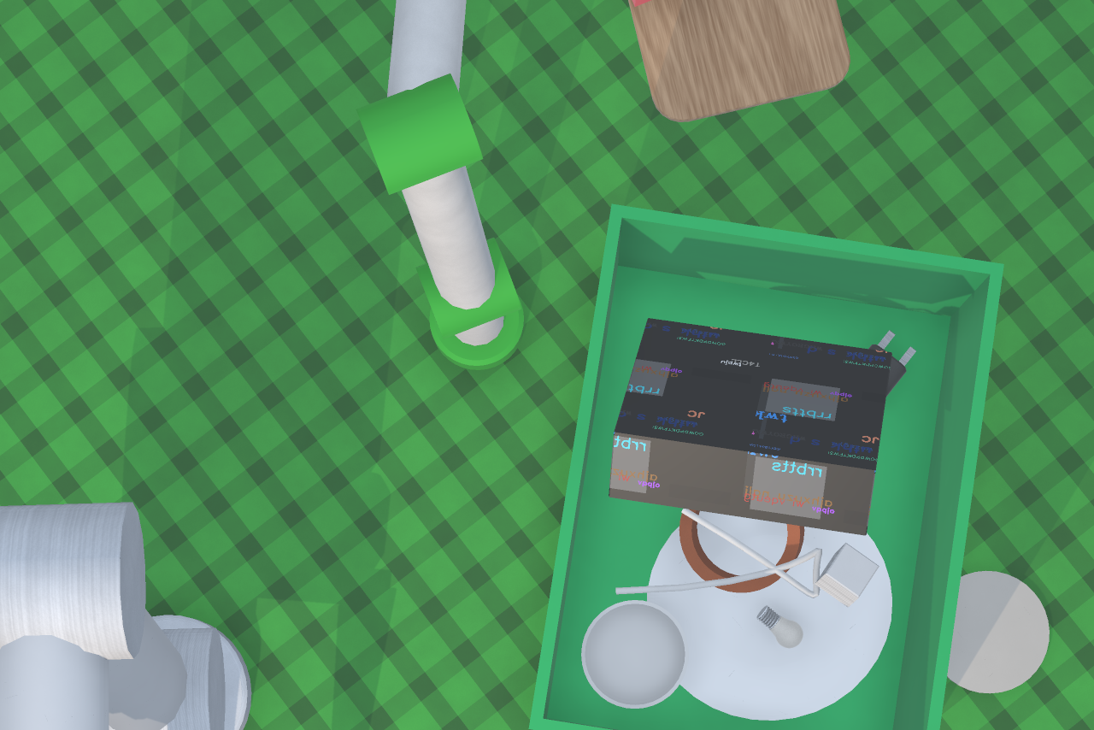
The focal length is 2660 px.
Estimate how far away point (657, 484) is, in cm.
197.8
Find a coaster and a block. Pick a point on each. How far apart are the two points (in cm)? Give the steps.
Coaster: at (996, 633), depth ≈ 218.8 cm
Block: at (847, 574), depth ≈ 202.4 cm
Gap in the image plane ≈ 15.4 cm
Depth gap = 218.8 - 202.4 = 16.4 cm
Total distance = √(gap in the image plane² + depth gap²) = √(15.4² + 16.4²) = 22.5 cm
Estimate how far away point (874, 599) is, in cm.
212.6
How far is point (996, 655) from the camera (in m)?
2.186
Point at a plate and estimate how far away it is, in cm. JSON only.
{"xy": [746, 648], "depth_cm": 214.9}
